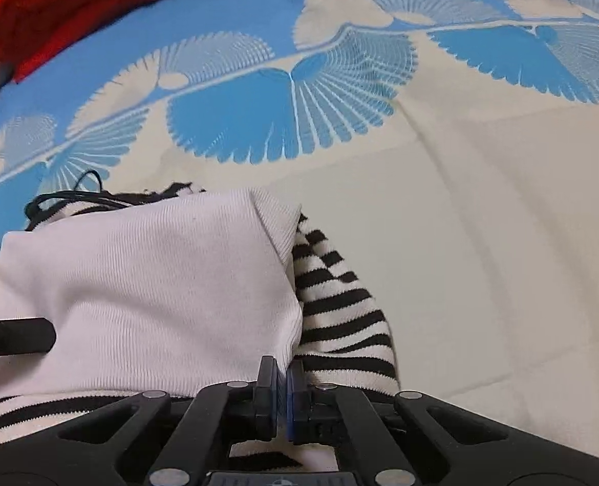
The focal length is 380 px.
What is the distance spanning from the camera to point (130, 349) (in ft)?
0.501

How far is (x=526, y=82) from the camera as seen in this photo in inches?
11.10

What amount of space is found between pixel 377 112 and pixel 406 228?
116 mm

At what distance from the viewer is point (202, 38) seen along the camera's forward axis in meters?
0.455

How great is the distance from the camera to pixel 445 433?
0.222ft

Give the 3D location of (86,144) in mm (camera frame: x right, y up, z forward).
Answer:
(-242, 119, 382)

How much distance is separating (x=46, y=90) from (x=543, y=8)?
2.559 feet

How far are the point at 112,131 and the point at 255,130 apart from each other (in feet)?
0.614

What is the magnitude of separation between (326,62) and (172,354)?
12.12 inches

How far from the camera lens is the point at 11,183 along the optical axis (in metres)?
0.391

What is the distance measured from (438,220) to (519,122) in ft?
0.411

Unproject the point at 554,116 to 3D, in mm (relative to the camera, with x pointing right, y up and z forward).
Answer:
(211, 110, 254)

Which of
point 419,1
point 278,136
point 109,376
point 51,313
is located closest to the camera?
point 109,376

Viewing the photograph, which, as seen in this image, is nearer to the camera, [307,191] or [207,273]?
[207,273]

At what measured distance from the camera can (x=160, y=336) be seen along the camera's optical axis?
0.510 ft

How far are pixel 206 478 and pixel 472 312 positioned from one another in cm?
17.2

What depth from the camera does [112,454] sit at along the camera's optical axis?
0.056 meters

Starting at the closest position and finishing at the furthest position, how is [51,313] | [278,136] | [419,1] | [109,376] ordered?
[109,376]
[51,313]
[278,136]
[419,1]

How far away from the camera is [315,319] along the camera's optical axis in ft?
0.574

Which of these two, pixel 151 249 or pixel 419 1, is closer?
pixel 151 249

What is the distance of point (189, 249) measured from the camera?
0.534 ft

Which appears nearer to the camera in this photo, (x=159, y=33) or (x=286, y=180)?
(x=286, y=180)

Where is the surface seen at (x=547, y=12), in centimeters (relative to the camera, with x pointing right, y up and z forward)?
(32.5, 31.1, 35.4)
